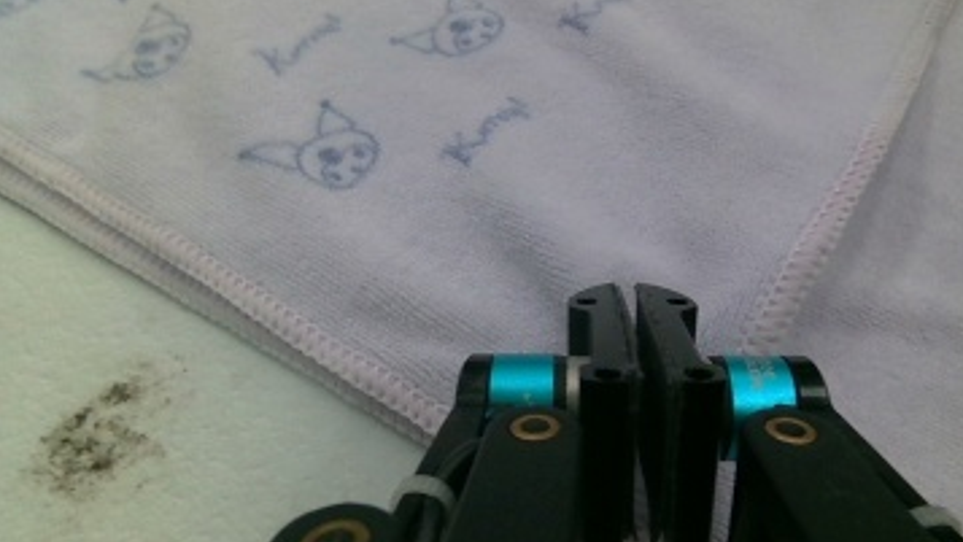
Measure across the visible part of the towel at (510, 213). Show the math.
Real size: about 19.2 cm
Edges: (33, 213), (851, 213)
Apparent size = 851 - 33 = 818 px
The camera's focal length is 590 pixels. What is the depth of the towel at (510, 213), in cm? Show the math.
Distance from the camera = focal length * real size / apparent size = 590 * 19.2 / 818 = 13.8 cm
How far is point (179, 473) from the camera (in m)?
0.11
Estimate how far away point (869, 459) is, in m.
0.07
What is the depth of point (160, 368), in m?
0.12
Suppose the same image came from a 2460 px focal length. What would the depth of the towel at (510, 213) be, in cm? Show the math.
Distance from the camera = focal length * real size / apparent size = 2460 * 19.2 / 818 = 57.7 cm
